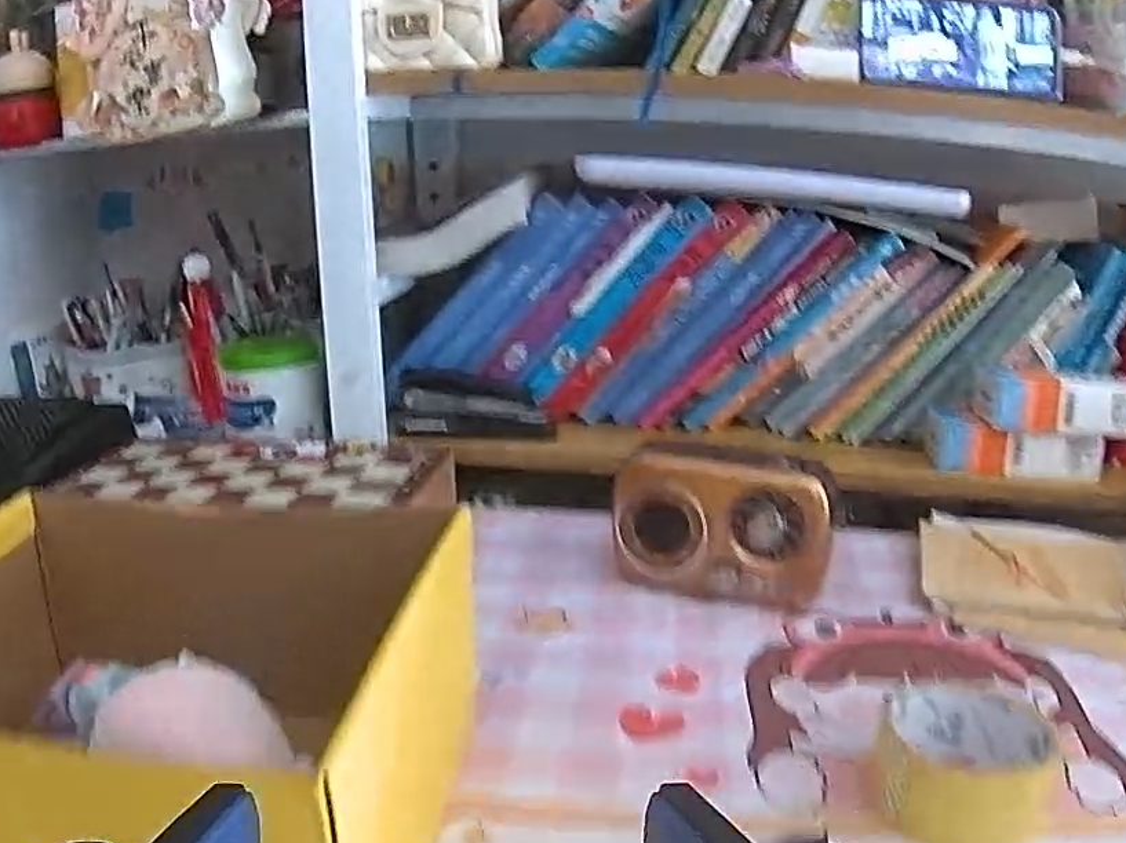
Which sits in front relative to the camera, the yellow tape roll near (1001, 798) or the wooden chessboard near (189, 474)? The yellow tape roll
Longest visible extent of the small wooden radio near (725, 524)? Round it. 13 centimetres
Check whether the width of the small wooden radio near (725, 524) is under 5.2 centimetres. No
Straight-line distance, the small wooden radio near (725, 524) to the wooden chessboard near (189, 474)? Round it. 38 centimetres
What distance is the small wooden radio near (725, 524) from the camera at? Round it. 60 centimetres
